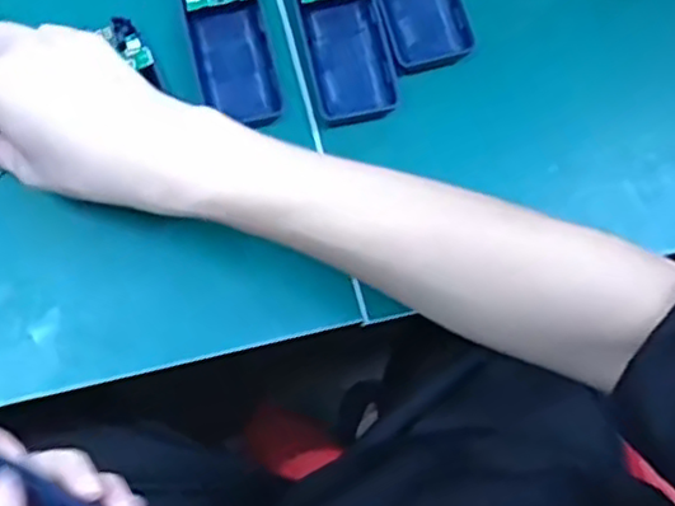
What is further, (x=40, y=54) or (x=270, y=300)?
(x=270, y=300)

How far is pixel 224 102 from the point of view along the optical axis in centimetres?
44.0

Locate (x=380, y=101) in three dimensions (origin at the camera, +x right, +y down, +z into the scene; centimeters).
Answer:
(2.2, -8.5, 45.2)

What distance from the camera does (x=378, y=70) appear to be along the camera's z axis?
1.499 feet

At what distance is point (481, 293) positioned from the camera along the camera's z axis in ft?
1.173

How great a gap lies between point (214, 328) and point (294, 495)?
0.660 ft

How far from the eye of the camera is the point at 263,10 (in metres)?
0.453

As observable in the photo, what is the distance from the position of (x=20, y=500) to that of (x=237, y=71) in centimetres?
25.5

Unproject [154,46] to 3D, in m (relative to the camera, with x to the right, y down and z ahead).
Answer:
(-0.105, -0.118, 0.443)

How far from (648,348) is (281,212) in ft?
0.526

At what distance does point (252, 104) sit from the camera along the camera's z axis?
0.440 meters

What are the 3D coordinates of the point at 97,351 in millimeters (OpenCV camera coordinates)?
(-131, 54, 414)

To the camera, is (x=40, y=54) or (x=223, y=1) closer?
(x=40, y=54)

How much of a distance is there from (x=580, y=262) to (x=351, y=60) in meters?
0.185

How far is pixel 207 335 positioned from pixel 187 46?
0.161 m

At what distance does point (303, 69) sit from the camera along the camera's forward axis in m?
0.457

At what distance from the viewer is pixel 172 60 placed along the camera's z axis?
0.440 m

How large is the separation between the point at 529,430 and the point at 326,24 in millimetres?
331

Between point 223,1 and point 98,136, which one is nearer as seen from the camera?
point 98,136

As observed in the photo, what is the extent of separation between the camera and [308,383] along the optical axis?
4.040 ft

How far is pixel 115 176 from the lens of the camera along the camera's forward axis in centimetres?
34.6
